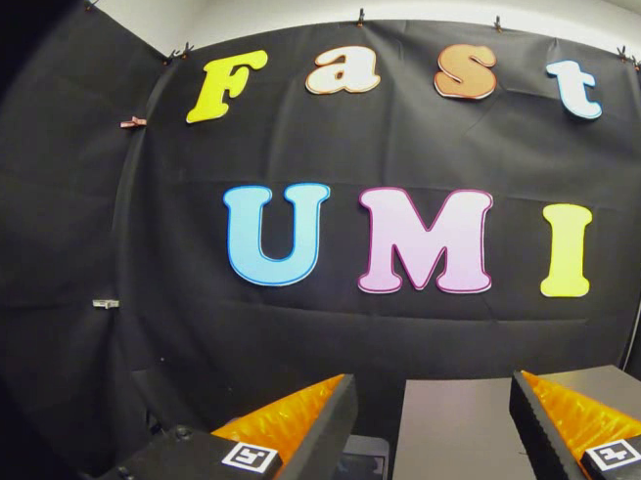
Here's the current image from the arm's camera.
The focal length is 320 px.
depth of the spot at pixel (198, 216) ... 98.9 centimetres
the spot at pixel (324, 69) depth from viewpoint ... 94.5 centimetres
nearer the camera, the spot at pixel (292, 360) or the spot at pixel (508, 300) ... The spot at pixel (508, 300)
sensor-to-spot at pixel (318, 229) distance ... 87.6 centimetres
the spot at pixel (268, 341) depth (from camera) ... 88.0 centimetres
